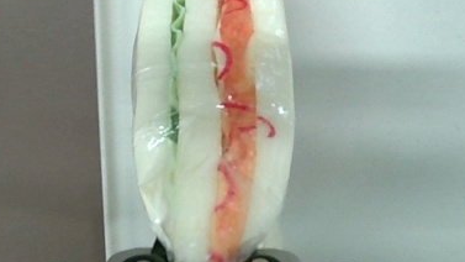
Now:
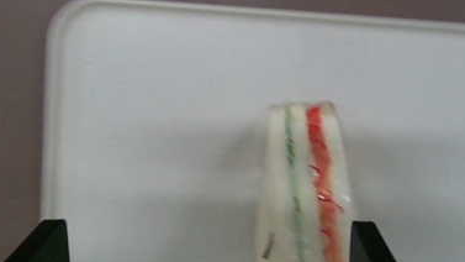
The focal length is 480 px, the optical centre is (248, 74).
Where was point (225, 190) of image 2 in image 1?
[304, 139]
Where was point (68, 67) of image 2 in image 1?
[116, 3]
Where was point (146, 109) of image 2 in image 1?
hidden
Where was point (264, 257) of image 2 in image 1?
moved
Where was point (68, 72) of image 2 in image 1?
[117, 9]
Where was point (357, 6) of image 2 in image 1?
out of view
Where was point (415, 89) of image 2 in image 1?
out of view
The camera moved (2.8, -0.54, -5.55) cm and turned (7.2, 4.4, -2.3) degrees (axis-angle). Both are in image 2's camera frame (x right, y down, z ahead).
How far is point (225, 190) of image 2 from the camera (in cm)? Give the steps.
In image 1: (304, 139)
Lens distortion: small
Without the rotation = (304, 139) rotated by (-7.2, -4.4, 2.3) degrees = (264, 203)
Shift in x = 264 - 225 = 39 px
Pixels from centre = 264 - 248 = 16 px
Depth = (focal length * move right - pixels from centre * move ahead) / shift = (480 * 2.8 - 16 * (-5.55)) / 39 = (1344 - (-88.8)) / 39 = 1432.8 / 39 = 36.7 cm
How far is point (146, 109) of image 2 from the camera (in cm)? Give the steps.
In image 1: hidden, so can't triangulate
Depth ~ 35.7 cm
